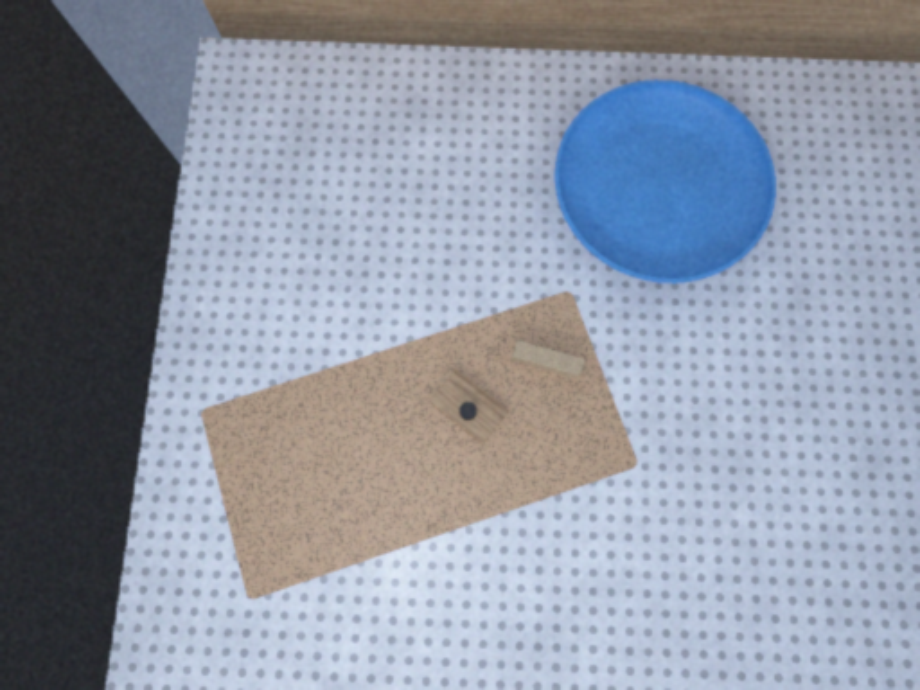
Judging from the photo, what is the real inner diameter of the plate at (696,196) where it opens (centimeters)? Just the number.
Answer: 23.8
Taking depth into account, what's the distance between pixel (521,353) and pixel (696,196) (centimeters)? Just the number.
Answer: 28.0
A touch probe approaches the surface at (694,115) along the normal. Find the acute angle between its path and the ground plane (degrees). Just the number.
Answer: 64
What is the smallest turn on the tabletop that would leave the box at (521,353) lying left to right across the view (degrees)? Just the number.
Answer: 16
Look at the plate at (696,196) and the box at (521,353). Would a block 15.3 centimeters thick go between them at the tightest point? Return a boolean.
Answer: False
